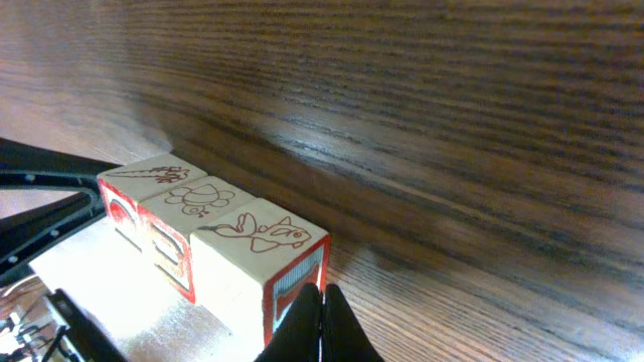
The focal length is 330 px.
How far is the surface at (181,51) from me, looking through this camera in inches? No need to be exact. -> 5 inches.
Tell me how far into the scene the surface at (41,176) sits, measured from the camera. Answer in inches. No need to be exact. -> 5 inches.
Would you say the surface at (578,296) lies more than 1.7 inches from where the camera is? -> Yes.
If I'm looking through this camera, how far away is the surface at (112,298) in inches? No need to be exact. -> 12 inches.
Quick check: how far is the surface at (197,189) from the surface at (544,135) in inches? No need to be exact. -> 4 inches.
